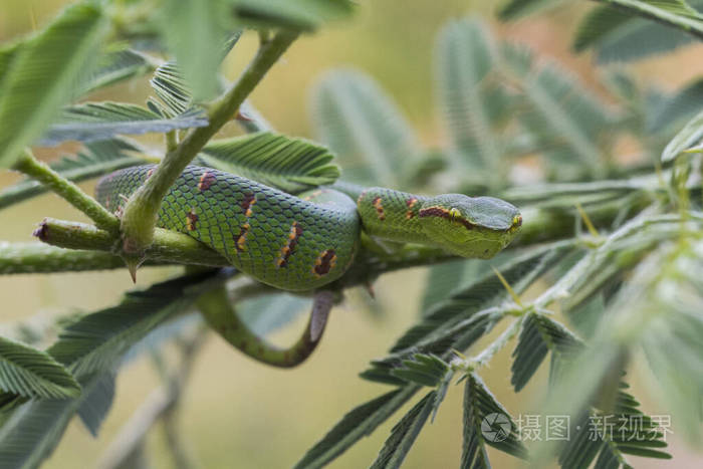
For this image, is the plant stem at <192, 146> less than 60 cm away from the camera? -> yes
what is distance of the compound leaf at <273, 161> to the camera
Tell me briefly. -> 30.1 cm from the camera.
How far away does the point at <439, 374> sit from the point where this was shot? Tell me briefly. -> 26.8 cm or so.
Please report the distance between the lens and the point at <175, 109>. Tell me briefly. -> Depth: 23.6 cm.
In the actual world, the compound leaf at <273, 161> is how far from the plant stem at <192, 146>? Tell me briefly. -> approx 7.2 cm
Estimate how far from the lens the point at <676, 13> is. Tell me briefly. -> Its depth is about 28.2 cm.
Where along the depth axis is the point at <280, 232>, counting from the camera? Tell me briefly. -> It's about 28.2 cm away.
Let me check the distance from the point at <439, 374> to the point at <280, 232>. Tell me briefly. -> Around 6.2 cm.
